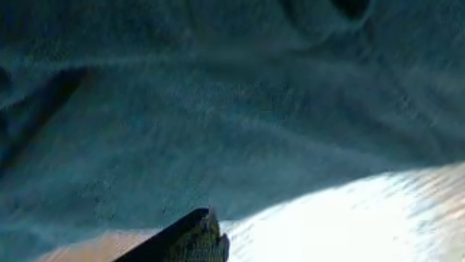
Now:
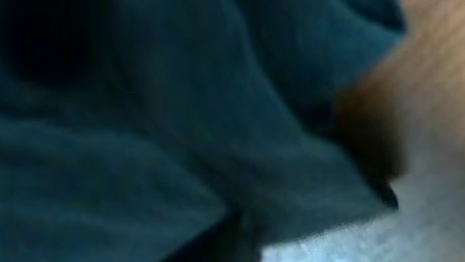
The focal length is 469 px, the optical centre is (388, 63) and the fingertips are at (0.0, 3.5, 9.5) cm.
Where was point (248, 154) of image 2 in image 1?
[446, 87]
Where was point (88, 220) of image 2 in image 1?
[278, 132]
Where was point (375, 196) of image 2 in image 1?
out of view
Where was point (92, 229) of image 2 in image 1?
[277, 137]
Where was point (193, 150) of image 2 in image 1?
[400, 81]
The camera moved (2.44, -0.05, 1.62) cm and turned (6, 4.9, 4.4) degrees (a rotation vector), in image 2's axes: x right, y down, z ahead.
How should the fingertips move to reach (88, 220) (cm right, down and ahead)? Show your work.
In image 1: (278, 132)
Lens distortion: small
With the camera's turn undone = (278, 132) rotated by (-6, -4.9, -4.4) degrees = (240, 196)
Disparity in x = 240 - 88 = 152 px
Pixels from centre = 240 - 388 = -148 px
Depth = (focal length · move right - pixels from centre · move ahead) / disparity = (469 · 2.44 - (-148) · 1.62) / 152 = (1144.36 - (-239.76)) / 152 = 1384.12 / 152 = 9.1 cm
Right of the camera = (x - centre x) · depth / focal length = (88 - 388) · 9.1 / 469 = -5.8 cm
Down from the camera = (y - centre y) · depth / focal length = (220 - 63) · 9.1 / 469 = 3.0 cm
Offset = (right, down, depth) - fingertips = (-5.8, 3.0, 9.1) - (0.0, 3.5, 9.5) = (-5.8, -0.5, -0.4) cm
Would closing now pinch that exact spot? no
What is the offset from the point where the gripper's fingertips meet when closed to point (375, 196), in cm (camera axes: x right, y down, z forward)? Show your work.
In image 1: out of view, so can't triangulate
Estimated depth ≈ 8.6 cm
Right of the camera = (x - centre x) · depth / focal length = (375 - 388) · 8.6 / 469 = -0.2 cm
Down from the camera = (y - centre y) · depth / focal length = (196 - 63) · 8.6 / 469 = 2.4 cm
Offset = (right, down, depth) - fingertips = (-0.2, 2.4, 8.6) - (0.0, 3.5, 9.5) = (-0.2, -1.1, -0.9) cm
Would closing now pinch that exact spot? maybe
